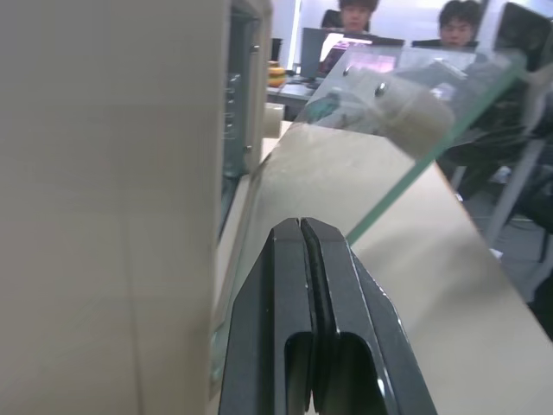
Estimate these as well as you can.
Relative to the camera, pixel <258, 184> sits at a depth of 31.4 centimeters.
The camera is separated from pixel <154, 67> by 6.9 centimeters.
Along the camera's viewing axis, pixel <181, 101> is 7.3 centimeters out.
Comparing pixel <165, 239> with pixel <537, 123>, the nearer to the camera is pixel <165, 239>.
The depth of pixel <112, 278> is 9.2 centimeters.
